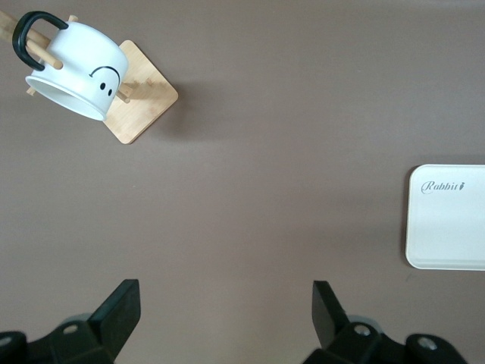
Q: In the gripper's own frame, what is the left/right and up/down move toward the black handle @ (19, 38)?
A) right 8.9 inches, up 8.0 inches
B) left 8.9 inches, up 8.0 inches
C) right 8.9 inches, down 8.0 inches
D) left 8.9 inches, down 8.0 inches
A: B
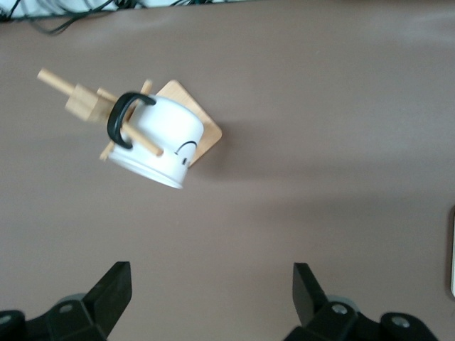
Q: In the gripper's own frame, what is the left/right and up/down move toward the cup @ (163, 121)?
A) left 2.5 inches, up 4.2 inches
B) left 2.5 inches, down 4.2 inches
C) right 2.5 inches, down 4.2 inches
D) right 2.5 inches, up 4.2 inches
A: A
